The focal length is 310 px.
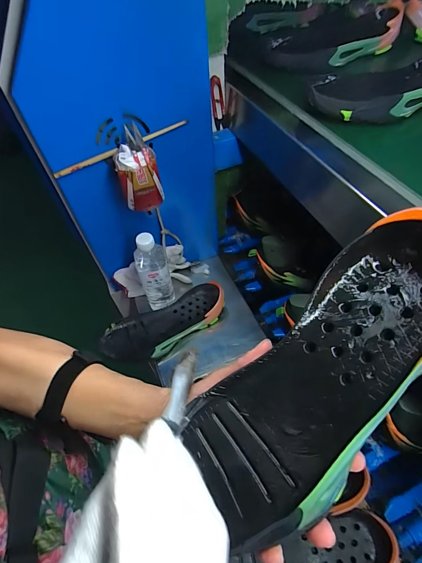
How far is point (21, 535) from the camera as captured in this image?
254mm

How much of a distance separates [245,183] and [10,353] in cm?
55.9

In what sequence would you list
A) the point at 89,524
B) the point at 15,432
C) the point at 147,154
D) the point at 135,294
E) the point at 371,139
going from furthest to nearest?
1. the point at 135,294
2. the point at 147,154
3. the point at 371,139
4. the point at 15,432
5. the point at 89,524

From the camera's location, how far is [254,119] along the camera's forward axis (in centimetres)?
57.7

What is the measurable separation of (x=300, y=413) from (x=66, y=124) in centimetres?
95.3

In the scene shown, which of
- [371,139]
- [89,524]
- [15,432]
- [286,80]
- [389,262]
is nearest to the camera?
[89,524]

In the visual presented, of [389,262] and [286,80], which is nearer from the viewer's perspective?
[389,262]

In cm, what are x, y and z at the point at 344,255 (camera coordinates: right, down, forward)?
(10.1, -1.9, 23.1)

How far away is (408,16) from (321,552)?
2.977 ft

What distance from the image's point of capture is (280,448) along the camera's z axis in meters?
0.22

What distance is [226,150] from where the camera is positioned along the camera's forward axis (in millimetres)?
585

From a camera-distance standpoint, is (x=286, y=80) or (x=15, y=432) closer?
(x=15, y=432)

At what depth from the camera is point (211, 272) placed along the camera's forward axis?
80.8 centimetres

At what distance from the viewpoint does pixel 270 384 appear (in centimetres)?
23.6

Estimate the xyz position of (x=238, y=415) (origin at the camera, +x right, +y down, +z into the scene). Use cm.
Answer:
(2.2, 10.6, 24.4)

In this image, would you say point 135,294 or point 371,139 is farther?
point 135,294

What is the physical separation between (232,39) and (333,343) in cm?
76.0

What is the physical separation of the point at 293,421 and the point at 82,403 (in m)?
0.20

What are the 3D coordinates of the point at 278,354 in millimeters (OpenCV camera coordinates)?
(52, 57, 238)

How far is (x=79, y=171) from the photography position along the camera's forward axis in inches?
20.42

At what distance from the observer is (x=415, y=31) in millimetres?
583

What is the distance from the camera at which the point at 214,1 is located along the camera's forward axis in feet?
1.51

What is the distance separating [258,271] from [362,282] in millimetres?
554
